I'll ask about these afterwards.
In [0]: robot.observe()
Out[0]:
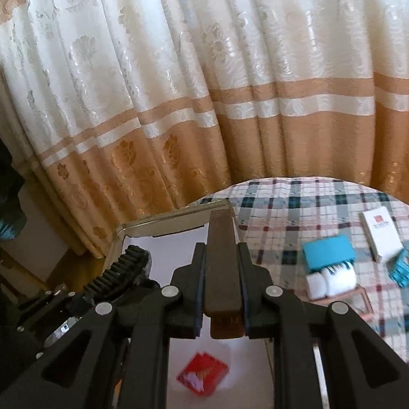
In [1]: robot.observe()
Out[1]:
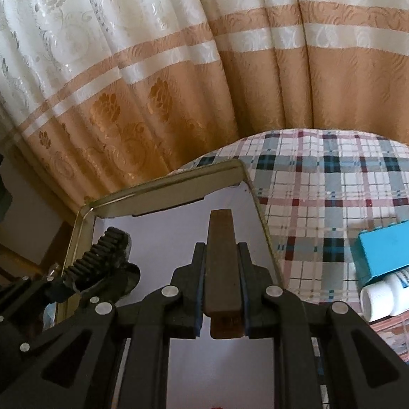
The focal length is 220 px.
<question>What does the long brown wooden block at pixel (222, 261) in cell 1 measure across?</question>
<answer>Just about 1.5 cm.</answer>
